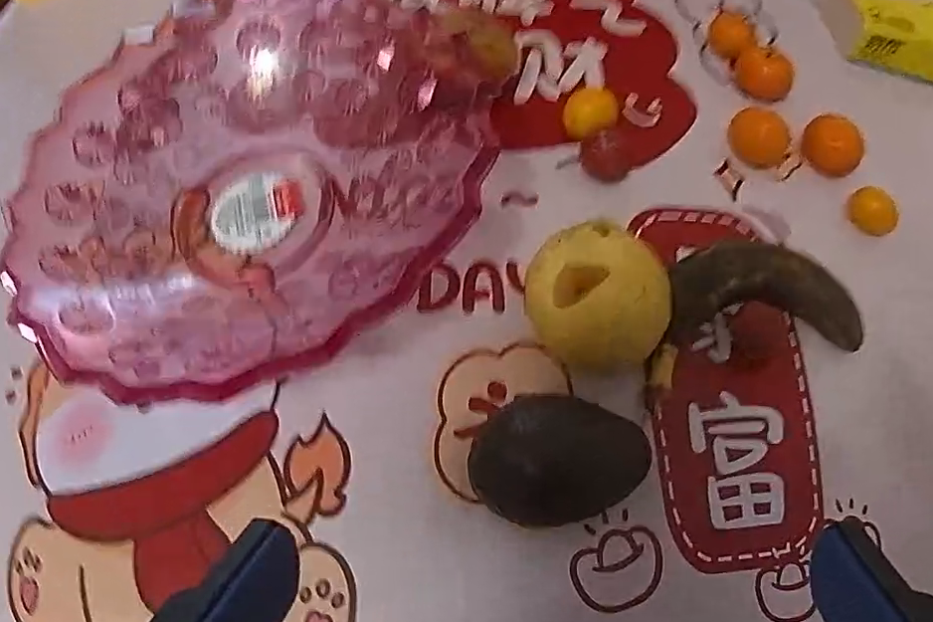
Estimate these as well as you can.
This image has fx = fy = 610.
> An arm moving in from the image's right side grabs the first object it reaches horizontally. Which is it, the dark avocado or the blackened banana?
the blackened banana
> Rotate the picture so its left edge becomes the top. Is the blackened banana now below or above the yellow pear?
below
